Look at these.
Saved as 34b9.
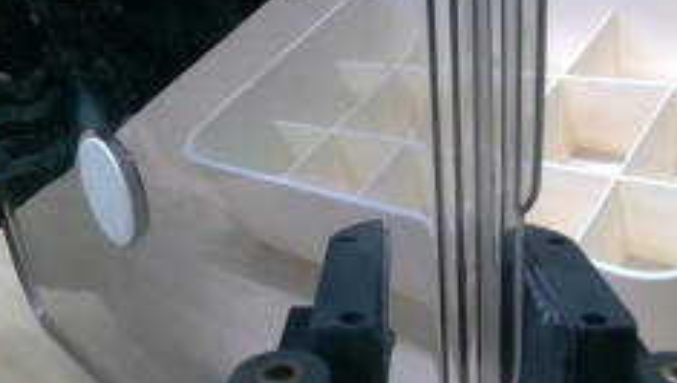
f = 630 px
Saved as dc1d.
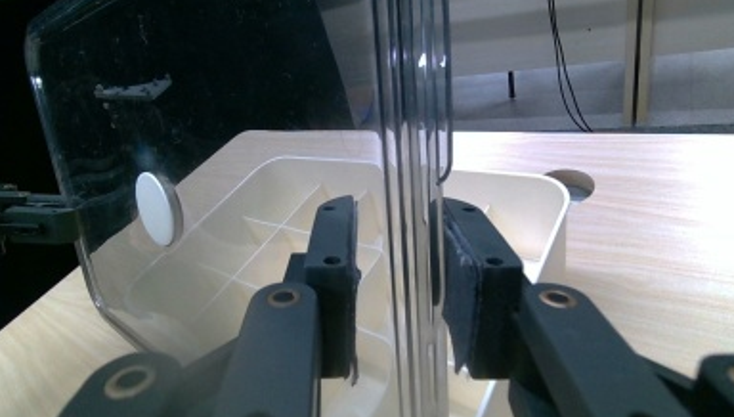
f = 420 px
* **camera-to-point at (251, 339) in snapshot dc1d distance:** 6.1 centimeters.
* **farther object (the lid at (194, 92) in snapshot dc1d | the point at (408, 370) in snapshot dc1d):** The lid at (194, 92) in snapshot dc1d.
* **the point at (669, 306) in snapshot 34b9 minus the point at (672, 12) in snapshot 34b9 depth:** -13.8 centimeters.
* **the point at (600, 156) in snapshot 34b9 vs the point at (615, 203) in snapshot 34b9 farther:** The point at (600, 156) in snapshot 34b9.
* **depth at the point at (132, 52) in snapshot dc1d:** 20.4 centimeters.
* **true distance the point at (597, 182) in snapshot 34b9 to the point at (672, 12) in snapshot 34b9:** 12.6 centimeters.
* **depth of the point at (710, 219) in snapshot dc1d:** 29.3 centimeters.
